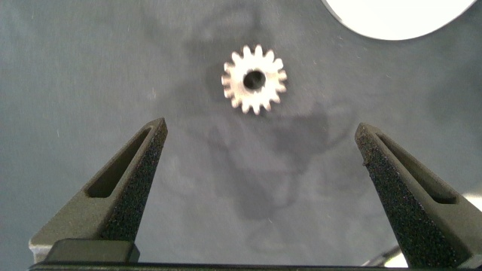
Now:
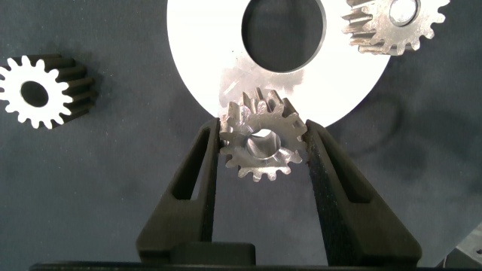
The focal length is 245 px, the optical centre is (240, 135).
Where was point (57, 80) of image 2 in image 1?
out of view
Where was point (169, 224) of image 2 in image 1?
on the gripper
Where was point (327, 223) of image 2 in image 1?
on the gripper
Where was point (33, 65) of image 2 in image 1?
out of view
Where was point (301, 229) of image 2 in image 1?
[336, 149]
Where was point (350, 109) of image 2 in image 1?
[430, 30]
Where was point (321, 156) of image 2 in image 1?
on the gripper
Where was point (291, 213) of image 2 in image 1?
[334, 127]
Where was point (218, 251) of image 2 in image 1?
on the gripper
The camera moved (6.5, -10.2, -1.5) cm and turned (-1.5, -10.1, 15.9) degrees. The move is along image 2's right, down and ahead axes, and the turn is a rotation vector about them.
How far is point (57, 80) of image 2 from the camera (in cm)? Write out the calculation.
In image 1: out of view, so can't triangulate
Depth ≈ 13.6 cm
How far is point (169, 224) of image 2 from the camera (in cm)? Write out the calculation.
In image 1: it moves with the camera, so can't triangulate
Depth ≈ 6.9 cm
